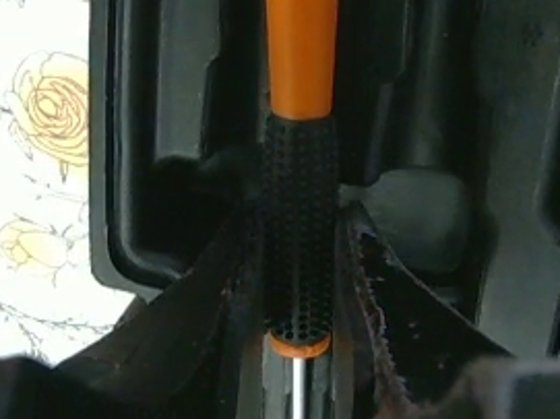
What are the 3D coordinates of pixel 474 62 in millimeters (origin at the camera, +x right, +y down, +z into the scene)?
(31, -23, 125)

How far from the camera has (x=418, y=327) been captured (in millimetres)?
88

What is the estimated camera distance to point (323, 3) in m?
0.11

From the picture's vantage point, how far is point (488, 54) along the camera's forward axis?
12.3 centimetres

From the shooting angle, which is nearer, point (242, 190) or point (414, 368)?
point (414, 368)

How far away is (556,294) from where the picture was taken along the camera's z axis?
14.0 cm

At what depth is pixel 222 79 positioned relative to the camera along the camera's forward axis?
138 mm

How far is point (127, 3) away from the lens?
0.424 feet

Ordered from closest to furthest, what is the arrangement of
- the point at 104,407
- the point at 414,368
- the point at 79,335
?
the point at 104,407 < the point at 414,368 < the point at 79,335

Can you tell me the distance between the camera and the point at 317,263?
13.4 centimetres

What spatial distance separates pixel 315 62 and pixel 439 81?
23 millimetres

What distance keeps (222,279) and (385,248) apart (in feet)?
0.09

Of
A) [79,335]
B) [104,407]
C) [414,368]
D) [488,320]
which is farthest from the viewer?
[79,335]

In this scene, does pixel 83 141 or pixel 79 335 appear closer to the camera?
pixel 83 141

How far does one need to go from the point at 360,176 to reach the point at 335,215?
11 mm

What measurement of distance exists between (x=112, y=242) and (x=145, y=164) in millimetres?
16

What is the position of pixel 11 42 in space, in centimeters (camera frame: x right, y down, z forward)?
(-5.7, -3.6, 17.1)

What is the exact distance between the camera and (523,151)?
129 millimetres

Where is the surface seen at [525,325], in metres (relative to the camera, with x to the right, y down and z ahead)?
(0.043, 0.020, 0.144)

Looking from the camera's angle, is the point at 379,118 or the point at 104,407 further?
the point at 379,118

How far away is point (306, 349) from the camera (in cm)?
14.1

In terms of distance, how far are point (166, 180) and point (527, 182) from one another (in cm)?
6.3

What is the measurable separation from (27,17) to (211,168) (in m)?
0.06
